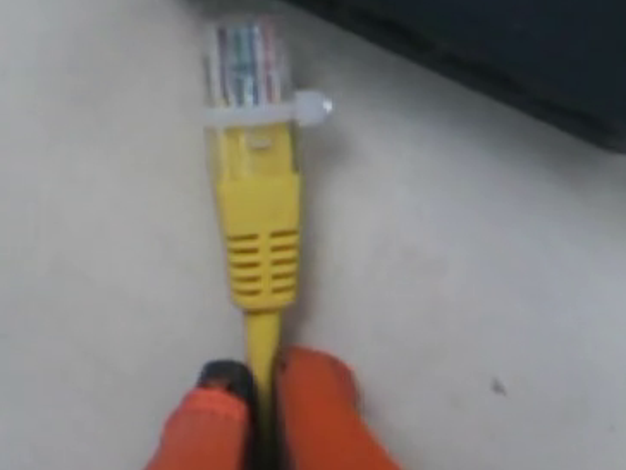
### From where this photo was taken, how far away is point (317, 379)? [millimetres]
Looks like 110 mm.

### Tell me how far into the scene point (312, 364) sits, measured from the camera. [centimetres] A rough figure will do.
12 cm or so.

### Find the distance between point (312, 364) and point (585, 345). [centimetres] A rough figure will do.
5 cm or so.

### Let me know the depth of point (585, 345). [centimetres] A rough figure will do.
Close to 14 cm.

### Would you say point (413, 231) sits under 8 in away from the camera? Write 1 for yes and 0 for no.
1

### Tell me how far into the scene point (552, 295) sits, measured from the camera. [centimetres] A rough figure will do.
Looks like 14 cm.

